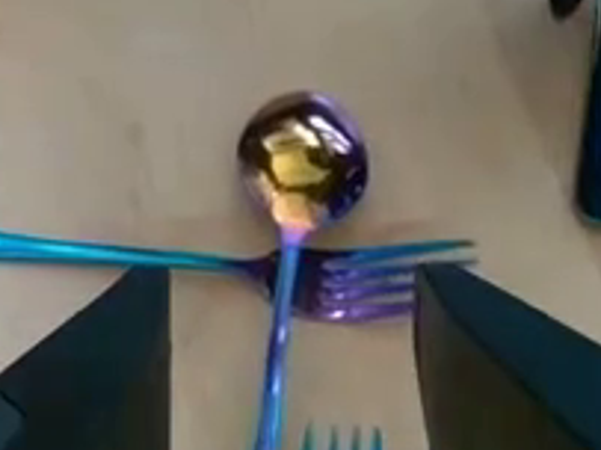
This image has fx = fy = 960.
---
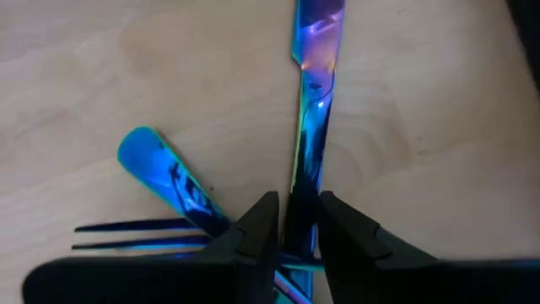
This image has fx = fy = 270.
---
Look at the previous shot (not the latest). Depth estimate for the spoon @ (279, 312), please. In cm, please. Roughly 29.3 cm
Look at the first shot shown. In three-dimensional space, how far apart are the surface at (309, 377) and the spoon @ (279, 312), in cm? Roughly 2.1 cm
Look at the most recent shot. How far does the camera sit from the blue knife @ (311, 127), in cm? Roughly 10.5 cm
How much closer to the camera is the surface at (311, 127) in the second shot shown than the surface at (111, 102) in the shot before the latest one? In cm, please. 22.1 cm
